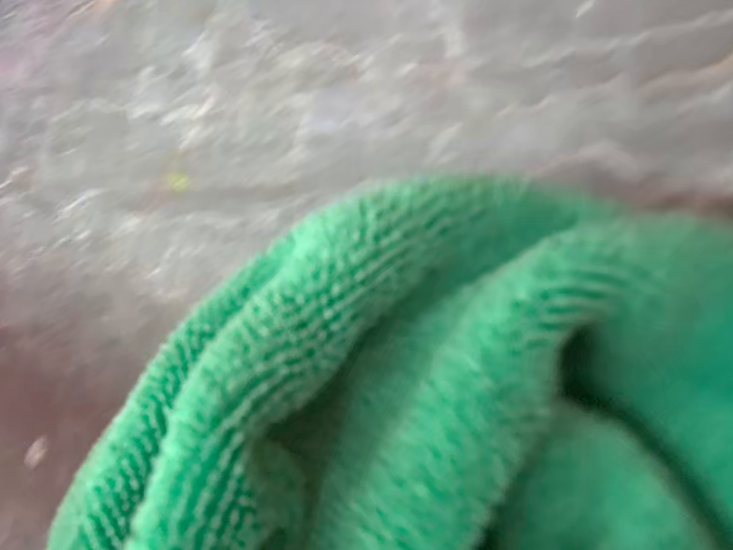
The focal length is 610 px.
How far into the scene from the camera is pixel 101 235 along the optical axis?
0.180 metres

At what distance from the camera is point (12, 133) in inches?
8.93

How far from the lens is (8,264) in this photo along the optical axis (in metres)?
0.196

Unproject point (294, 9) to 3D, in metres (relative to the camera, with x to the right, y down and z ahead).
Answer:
(-0.022, -0.068, 0.180)

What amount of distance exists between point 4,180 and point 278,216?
13.4 centimetres

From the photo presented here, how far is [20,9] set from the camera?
26.3cm

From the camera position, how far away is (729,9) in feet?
0.428

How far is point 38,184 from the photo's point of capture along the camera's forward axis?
0.206m

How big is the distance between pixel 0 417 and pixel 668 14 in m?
0.188

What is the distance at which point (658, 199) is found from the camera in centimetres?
12.1

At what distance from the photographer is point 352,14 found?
170mm

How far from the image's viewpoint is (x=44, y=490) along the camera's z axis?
5.84 inches

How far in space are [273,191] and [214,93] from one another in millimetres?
44

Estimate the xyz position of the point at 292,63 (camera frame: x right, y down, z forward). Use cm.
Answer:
(-2.2, -5.2, 17.2)

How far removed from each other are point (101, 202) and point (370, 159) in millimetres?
92

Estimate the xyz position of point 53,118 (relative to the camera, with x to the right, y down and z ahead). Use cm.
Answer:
(-11.7, -5.5, 21.7)
